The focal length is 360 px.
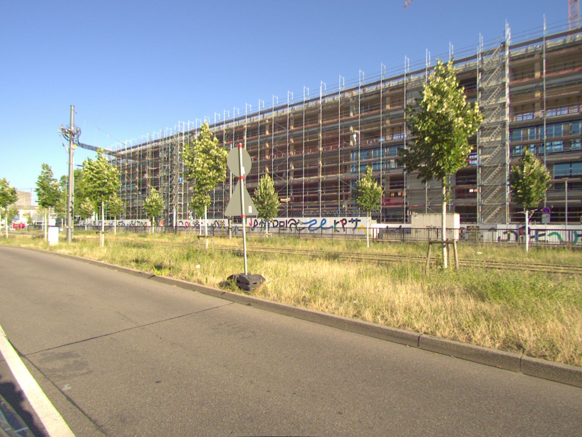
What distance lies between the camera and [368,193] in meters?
27.1

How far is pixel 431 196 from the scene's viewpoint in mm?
44459

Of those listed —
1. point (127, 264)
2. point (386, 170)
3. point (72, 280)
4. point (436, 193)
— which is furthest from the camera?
point (386, 170)

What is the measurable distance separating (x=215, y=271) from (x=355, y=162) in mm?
42620

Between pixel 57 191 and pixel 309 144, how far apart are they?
42.7 metres

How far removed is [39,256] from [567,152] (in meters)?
44.5

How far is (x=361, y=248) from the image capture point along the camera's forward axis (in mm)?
23392

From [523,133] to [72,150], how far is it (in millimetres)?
42186

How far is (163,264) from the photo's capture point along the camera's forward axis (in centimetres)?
1095

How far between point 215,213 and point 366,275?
62216 mm

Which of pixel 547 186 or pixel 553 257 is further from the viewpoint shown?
pixel 547 186

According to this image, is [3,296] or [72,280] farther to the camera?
[72,280]

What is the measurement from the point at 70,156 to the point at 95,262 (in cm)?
1599

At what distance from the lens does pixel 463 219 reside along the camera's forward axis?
46.0 meters

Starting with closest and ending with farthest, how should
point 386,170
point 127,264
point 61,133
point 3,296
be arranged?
point 3,296 < point 127,264 < point 61,133 < point 386,170

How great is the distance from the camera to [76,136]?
24.8 m

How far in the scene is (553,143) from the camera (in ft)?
122

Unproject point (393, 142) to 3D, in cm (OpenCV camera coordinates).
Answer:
(1299, -944, 4659)

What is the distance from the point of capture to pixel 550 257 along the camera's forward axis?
1796cm

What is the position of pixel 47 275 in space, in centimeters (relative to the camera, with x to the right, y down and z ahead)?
(-682, 155, 995)

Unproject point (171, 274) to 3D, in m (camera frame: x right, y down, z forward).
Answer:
(-3.05, 1.38, 9.18)

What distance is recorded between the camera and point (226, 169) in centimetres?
1605

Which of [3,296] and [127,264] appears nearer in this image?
[3,296]
